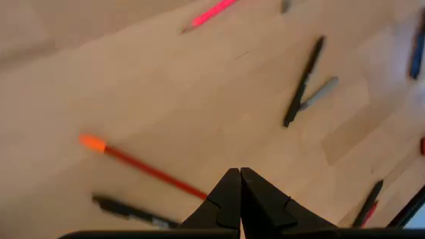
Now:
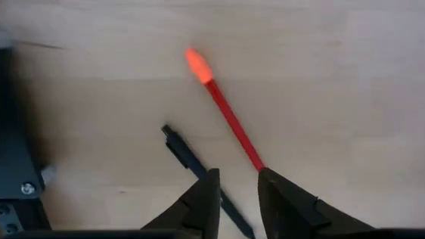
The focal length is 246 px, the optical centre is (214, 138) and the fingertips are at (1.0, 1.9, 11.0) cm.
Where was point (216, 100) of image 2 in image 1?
[122, 159]
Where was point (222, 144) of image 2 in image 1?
[143, 185]
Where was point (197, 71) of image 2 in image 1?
[94, 146]
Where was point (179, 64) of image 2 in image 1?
[79, 148]
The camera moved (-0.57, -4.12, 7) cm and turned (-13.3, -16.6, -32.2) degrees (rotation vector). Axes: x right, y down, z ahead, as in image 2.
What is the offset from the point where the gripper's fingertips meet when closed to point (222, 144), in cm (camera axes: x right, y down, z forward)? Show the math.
In image 1: (143, 185)
Lens distortion: small
Without the rotation = (143, 185) rotated by (13.3, 16.6, 32.2) degrees = (215, 105)
Disparity in y = 105 − 144 = -39 px
Pixels from centre = 105 − 138 = -33 px
Depth = (focal length × move down − pixels from centre × move ahead) / disparity = (246 × (-4.12) − (-33) × 7) / (-39) = (-1013.52 − (-231)) / (-39) = -782.52 / (-39) = 20.1 cm
Right of the camera = (x − centre x) × depth / focal length = (222 − 214) × 20.1 / 246 = 0.7 cm
Down from the camera = (y − centre y) × depth / focal length = (144 − 138) × 20.1 / 246 = 0.5 cm
Offset = (right, down, depth) − fingertips = (0.7, 0.5, 20.1) − (1.0, 1.9, 11.0) = (-0.3, -1.4, 9.1) cm
Between the fingers? no
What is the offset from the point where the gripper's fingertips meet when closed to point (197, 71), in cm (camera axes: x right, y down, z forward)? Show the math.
In image 1: (94, 146)
Lens distortion: small
Without the rotation = (94, 146) rotated by (13.3, 16.6, 32.2) degrees = (195, 49)
Disparity in y = 49 − 71 = -22 px
Pixels from centre = 49 − 138 = -89 px
Depth = (focal length × move down − pixels from centre × move ahead) / disparity = (246 × (-4.12) − (-89) × 7) / (-22) = (-1013.52 − (-623)) / (-22) = -390.52 / (-22) = 17.8 cm
Right of the camera = (x − centre x) × depth / focal length = (197 − 214) × 17.8 / 246 = -1.2 cm
Down from the camera = (y − centre y) × depth / focal length = (71 − 138) × 17.8 / 246 = -4.8 cm
Offset = (right, down, depth) − fingertips = (-1.2, -4.8, 17.8) − (1.0, 1.9, 11.0) = (-2.2, -6.7, 6.8) cm
Between the fingers? no
